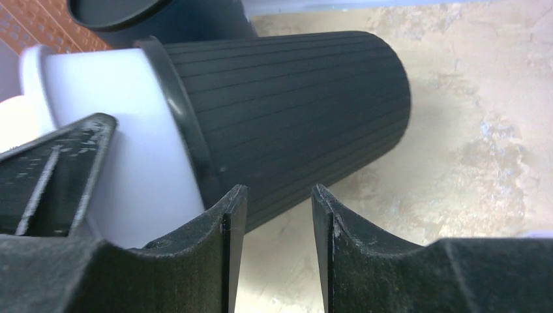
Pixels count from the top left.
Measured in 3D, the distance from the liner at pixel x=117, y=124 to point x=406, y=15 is fifty-six centimetres.
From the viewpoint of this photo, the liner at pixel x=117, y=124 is eighteen centimetres away.
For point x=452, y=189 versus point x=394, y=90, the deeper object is point x=452, y=189.
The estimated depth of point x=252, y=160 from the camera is twenty-two centimetres.
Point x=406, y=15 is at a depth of fifty-four centimetres.
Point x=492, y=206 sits thirty-nine centimetres from the camera.
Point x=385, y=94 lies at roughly thirty centimetres from the camera.
